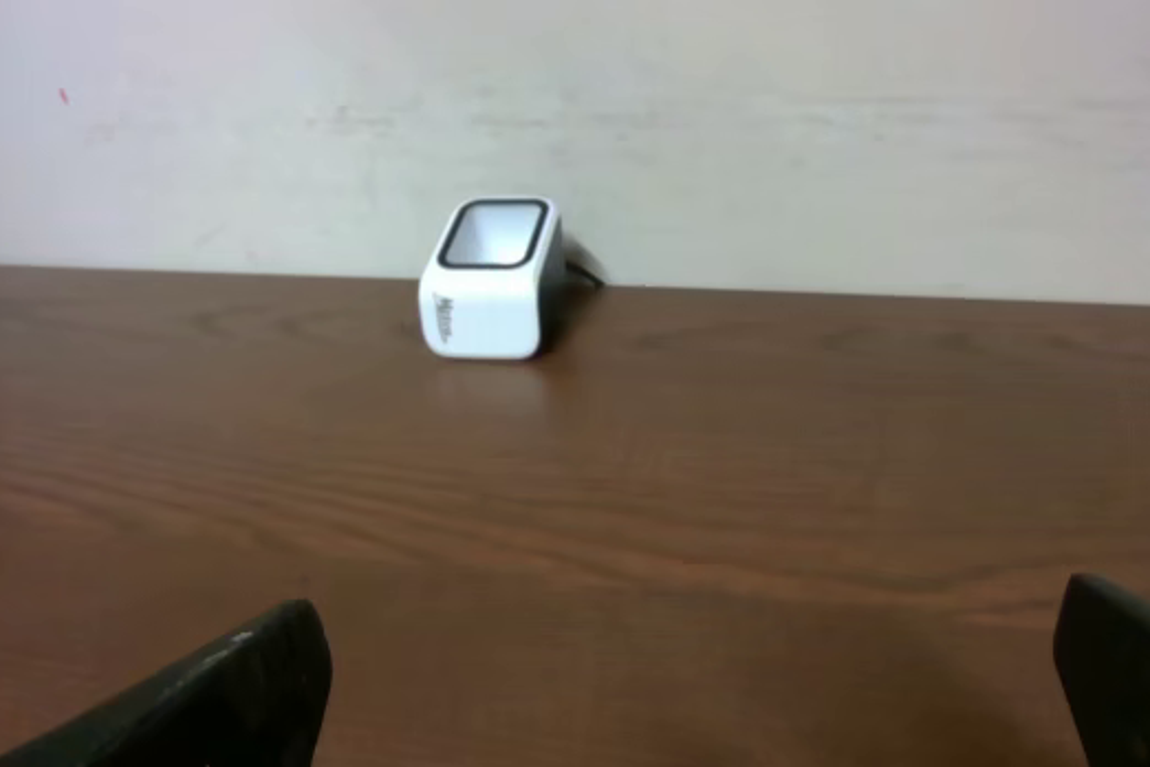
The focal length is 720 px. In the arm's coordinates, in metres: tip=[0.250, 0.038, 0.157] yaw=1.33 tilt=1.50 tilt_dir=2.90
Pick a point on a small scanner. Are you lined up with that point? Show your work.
Small scanner: at (494, 274)
Going straight down, the gripper lands: below the image
Offset right in the image ≈ -0.130 m
Offset up in the image ≈ 0.399 m
Image right, in the arm's axes = (cos(yaw), sin(yaw)) = (cos(1.33), sin(1.33)) = (0.238, 0.971)
Image up, in the arm's axes = (-sin(yaw), cos(yaw)) = (-0.971, 0.238)
Move = offset right × image right + offset up × image up = -0.130 × (0.238, 0.971) + 0.399 × (-0.971, 0.238) = (-0.418, -0.031) m
Target = tip + move = (0.250, 0.038) + (-0.418, -0.031) = (-0.168, 0.007) m
Distance to move = √((-0.418)² + (-0.031)²) = 0.419 m
Lined up (within 0.02 m)? 0.419 ≥ 0.02, so no
